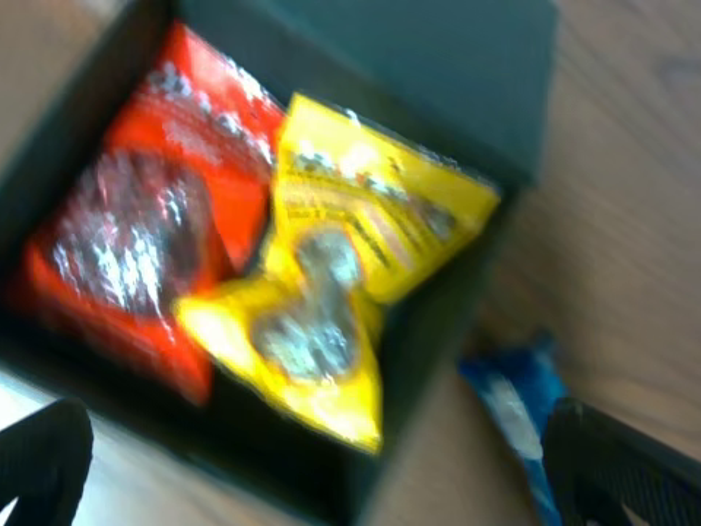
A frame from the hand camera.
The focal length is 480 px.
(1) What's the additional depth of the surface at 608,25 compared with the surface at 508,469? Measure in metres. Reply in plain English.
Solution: Measured from the camera, the surface at 608,25 sits behind the surface at 508,469 by 0.061 m.
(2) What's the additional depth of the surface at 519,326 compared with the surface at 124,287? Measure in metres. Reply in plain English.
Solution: Measured from the camera, the surface at 519,326 sits behind the surface at 124,287 by 0.102 m.
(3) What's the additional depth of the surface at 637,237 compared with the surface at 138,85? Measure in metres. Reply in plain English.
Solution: Measured from the camera, the surface at 637,237 sits behind the surface at 138,85 by 0.129 m.
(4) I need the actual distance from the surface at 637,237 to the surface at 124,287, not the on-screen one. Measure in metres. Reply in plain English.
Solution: Taking depth into account, the surface at 637,237 and the surface at 124,287 are 0.346 m apart.
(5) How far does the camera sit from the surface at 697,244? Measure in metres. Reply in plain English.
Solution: Along the camera's viewing axis, the surface at 697,244 is 0.377 m out.
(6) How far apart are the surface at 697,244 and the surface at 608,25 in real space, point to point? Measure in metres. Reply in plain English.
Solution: The real-world distance between the surface at 697,244 and the surface at 608,25 is approximately 0.178 m.
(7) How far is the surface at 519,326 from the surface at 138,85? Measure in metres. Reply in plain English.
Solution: The straight-line distance between the surface at 519,326 and the surface at 138,85 is 0.270 m.
